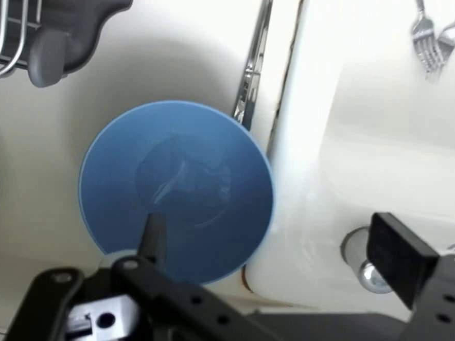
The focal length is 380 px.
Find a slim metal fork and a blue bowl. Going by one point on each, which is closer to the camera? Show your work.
Slim metal fork: pixel (424, 34), depth ≈ 48.2 cm
Blue bowl: pixel (205, 248), depth ≈ 37.3 cm
Comparison: 37.3 < 48.2
Closer to the camera: blue bowl
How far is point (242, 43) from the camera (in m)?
0.339
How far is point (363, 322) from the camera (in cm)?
9.3
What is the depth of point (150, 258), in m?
0.125
